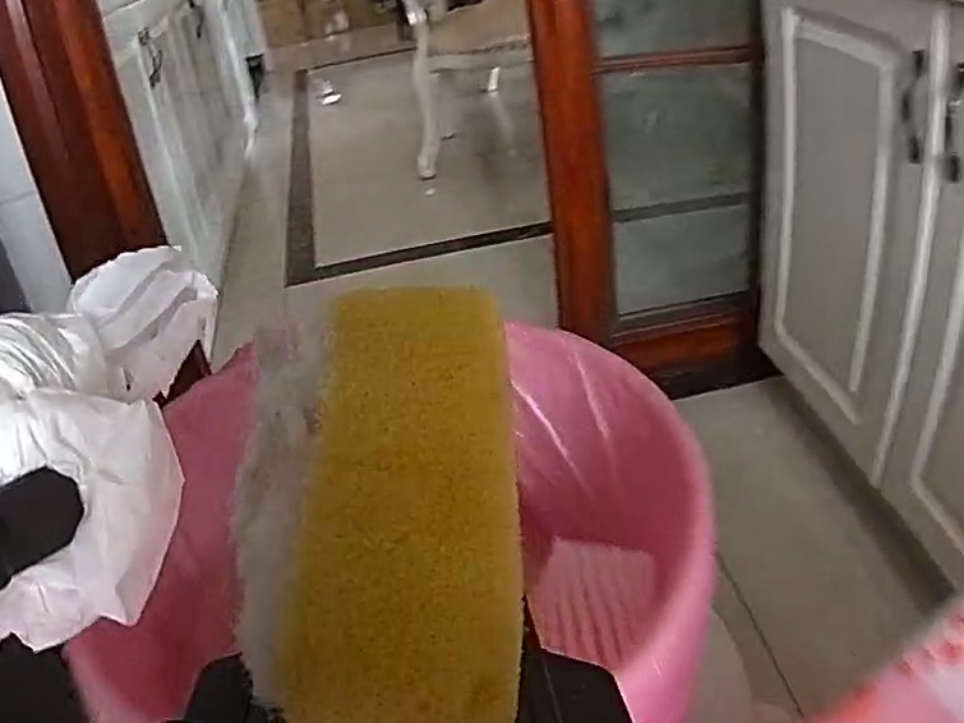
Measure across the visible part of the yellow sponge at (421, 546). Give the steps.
True size ~ 2.3 cm
Opposite edges: (298, 539), (518, 553)
Size in pixels = sqrt((518 - 298)**2 + (553 - 539)**2) = 220 px
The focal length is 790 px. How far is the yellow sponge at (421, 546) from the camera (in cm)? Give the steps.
Distance = focal length * true size / size in pixels = 790 * 2.3 / 220 = 8.3 cm
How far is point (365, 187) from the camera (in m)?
2.490
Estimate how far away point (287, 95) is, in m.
3.811
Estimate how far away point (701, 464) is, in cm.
25.1
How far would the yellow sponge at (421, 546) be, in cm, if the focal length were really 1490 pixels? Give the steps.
Distance = focal length * true size / size in pixels = 1490 * 2.3 / 220 = 15.6 cm
